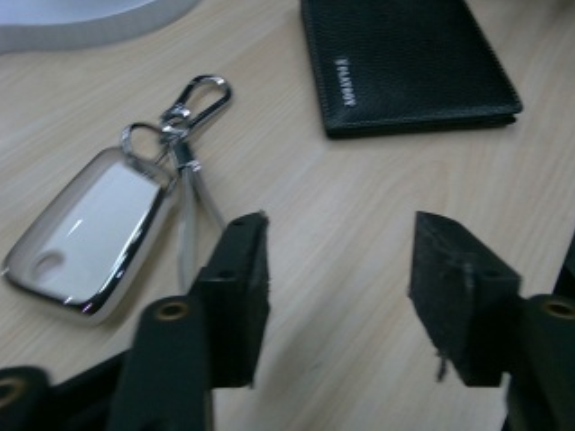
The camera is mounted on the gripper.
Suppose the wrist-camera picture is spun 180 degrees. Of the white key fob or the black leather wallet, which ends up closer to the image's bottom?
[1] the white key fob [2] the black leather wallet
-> 2
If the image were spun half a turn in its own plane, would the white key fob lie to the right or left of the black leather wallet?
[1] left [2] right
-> 2
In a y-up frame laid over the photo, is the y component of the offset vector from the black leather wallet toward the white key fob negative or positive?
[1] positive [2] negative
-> 2
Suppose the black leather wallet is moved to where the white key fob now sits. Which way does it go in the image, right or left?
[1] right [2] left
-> 2
